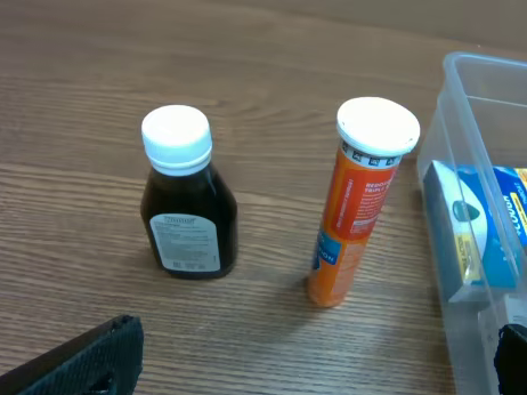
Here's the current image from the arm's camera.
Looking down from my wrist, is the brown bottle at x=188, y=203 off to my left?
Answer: yes
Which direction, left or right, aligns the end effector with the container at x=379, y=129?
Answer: right
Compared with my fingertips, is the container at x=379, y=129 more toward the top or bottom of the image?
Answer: top
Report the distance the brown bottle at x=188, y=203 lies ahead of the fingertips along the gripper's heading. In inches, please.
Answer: 3.8 inches
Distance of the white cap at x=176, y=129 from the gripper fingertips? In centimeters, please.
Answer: 11.6 centimeters
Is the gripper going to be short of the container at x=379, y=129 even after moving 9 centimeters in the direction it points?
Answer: no
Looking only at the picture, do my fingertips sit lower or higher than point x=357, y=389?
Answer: higher
